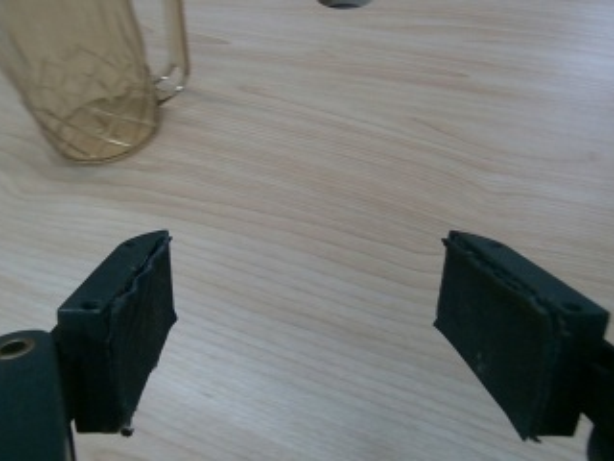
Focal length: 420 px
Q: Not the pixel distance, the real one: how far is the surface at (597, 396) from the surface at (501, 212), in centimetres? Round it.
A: 16 cm
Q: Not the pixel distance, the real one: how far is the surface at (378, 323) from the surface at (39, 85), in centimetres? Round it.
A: 20 cm
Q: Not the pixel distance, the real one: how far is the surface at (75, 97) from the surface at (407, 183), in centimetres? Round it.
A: 18 cm
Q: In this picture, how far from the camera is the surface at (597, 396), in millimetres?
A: 70 mm
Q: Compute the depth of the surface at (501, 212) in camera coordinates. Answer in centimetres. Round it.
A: 22 cm
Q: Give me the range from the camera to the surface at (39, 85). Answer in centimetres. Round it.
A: 20 cm
